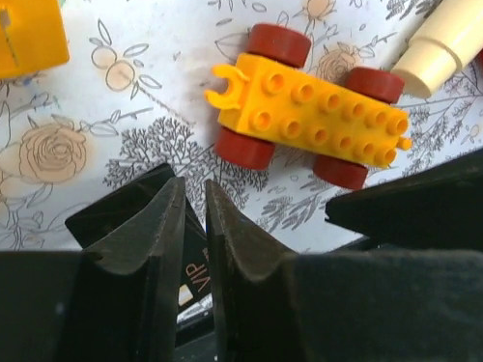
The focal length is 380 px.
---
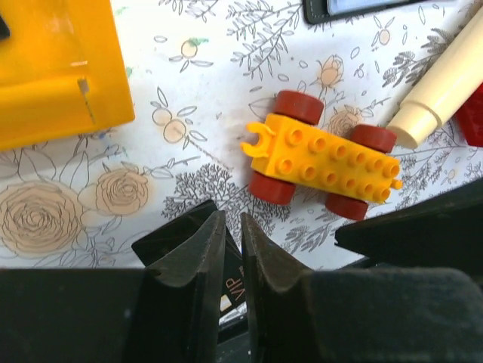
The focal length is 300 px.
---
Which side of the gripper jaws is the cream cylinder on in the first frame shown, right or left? right
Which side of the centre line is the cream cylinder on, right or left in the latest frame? right
